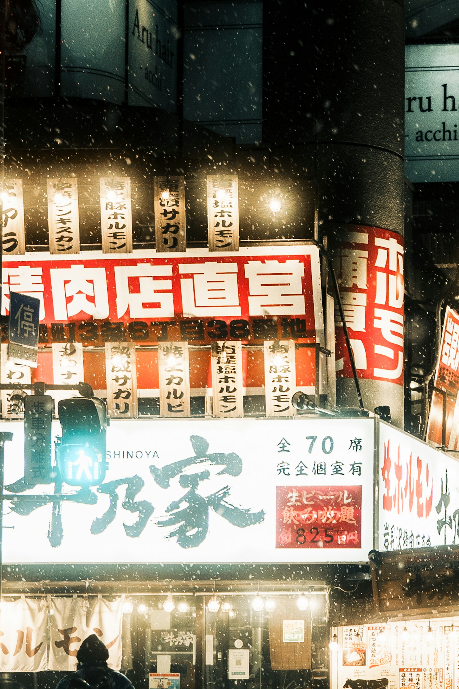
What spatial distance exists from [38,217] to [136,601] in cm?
545

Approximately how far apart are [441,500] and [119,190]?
6.82m

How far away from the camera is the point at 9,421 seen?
17657mm

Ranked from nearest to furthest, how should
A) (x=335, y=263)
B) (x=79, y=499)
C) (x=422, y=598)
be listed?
(x=79, y=499) → (x=422, y=598) → (x=335, y=263)

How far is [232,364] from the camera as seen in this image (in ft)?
58.8

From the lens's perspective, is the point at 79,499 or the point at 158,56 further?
the point at 158,56

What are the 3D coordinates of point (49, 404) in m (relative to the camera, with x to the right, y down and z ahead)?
(-1.75, 0.58, 13.08)

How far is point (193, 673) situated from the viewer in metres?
16.9

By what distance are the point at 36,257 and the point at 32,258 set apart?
2.8 inches

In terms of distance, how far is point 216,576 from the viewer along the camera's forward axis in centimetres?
1673

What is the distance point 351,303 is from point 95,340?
3587 millimetres

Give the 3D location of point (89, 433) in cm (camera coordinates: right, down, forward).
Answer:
(-133, 84, 1279)

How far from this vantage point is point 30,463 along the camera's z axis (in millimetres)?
13131

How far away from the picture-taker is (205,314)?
17898 millimetres

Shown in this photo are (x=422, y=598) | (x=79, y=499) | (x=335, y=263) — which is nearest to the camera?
(x=79, y=499)

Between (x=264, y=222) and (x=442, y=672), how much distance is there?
6323 mm

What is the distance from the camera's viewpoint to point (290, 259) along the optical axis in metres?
17.7

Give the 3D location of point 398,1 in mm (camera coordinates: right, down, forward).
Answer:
(2556, -5172, 20872)

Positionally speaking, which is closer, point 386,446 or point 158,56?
point 386,446

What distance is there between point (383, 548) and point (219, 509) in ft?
6.89

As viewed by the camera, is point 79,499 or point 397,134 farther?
point 397,134

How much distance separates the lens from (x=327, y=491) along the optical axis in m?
16.5

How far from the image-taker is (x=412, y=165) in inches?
1054
